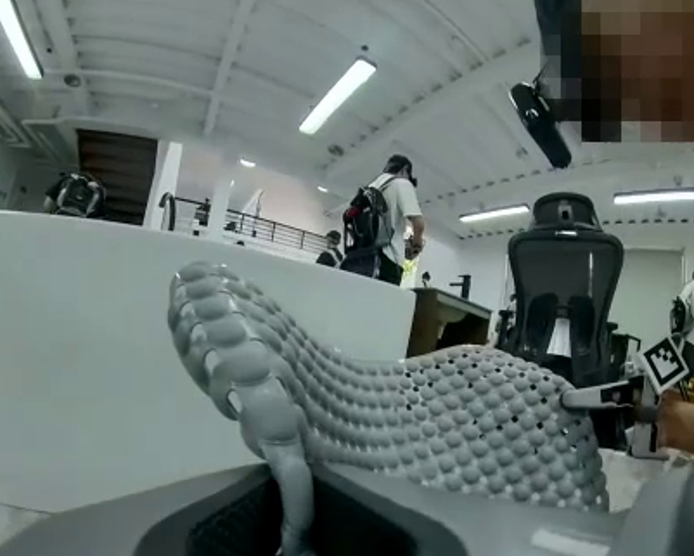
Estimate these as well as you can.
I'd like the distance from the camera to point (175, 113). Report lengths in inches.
116.2in
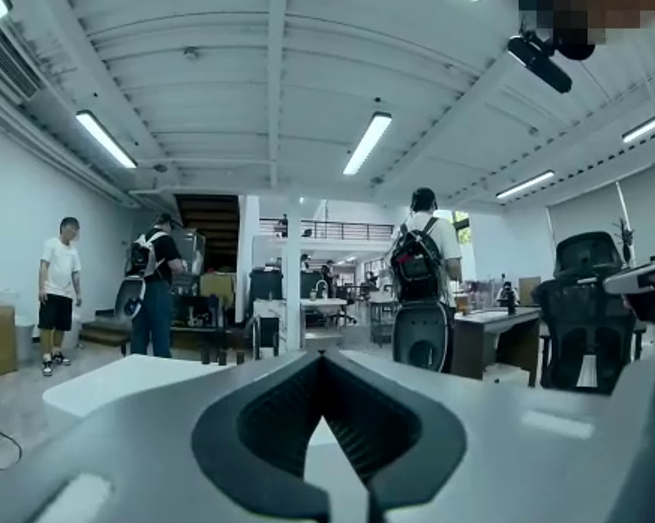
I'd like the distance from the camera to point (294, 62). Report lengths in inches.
61.7in
